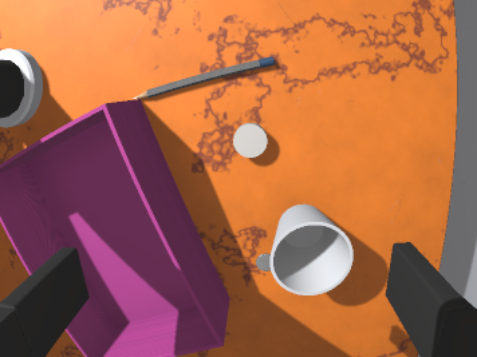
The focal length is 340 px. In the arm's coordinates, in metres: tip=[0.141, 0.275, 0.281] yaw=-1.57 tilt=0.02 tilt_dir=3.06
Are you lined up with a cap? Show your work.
Cap: at (249, 139)
Spot straight below the gripper: (250, 147)
Gap right in the image ≈ 0.000 m
Gap up in the image ≈ 0.007 m
Image right, in the arm's axes = (cos(yaw), sin(yaw)) = (cos(-1.57), sin(-1.57)) = (0.001, -1.000)
Image up, in the arm's axes = (-sin(yaw), cos(yaw)) = (1.000, 0.001)
Move = gap right * image right + gap up * image up = 0.000 * (0.001, -1.000) + 0.007 * (1.000, 0.001) = (0.007, 0.000) m
Goal = tip + move = (0.141, 0.275) + (0.007, 0.000) = (0.148, 0.275) m
Distance to move = sqrt(0.007^2 + 0.000^2) = 0.007 m
Lined up (within 0.02 m)? 0.007 < 0.02, so yes
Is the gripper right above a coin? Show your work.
Coin: at (263, 262)
Spot straight below the gripper: (250, 147)
Gap right in the image ≈ 0.010 m
Gap up in the image ≈ -0.131 m
Image right, in the arm's axes = (cos(yaw), sin(yaw)) = (cos(-1.57), sin(-1.57)) = (0.001, -1.000)
Image up, in the arm's axes = (-sin(yaw), cos(yaw)) = (1.000, 0.001)
Move = gap right * image right + gap up * image up = 0.010 * (0.001, -1.000) + (-0.131) * (1.000, 0.001) = (-0.131, -0.010) m
Goal = tip + move = (0.141, 0.275) + (-0.131, -0.010) = (0.010, 0.265) m
Distance to move = sqrt((-0.131)^2 + (-0.010)^2) = 0.131 m
Lined up (within 0.02 m)? 0.131 >= 0.02, so no
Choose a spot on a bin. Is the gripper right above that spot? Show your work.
Bin: at (114, 237)
Spot straight below the gripper: (250, 147)
Gap right in the image ≈ -0.158 m
Gap up in the image ≈ -0.099 m
Image right, in the arm's axes = (cos(yaw), sin(yaw)) = (cos(-1.57), sin(-1.57)) = (0.001, -1.000)
Image up, in the arm's axes = (-sin(yaw), cos(yaw)) = (1.000, 0.001)
Move = gap right * image right + gap up * image up = -0.158 * (0.001, -1.000) + (-0.099) * (1.000, 0.001) = (-0.099, 0.158) m
Goal = tip + move = (0.141, 0.275) + (-0.099, 0.158) = (0.042, 0.433) m
Distance to move = sqrt((-0.099)^2 + 0.158^2) = 0.186 m
Lined up (within 0.02 m)? 0.186 >= 0.02, so no
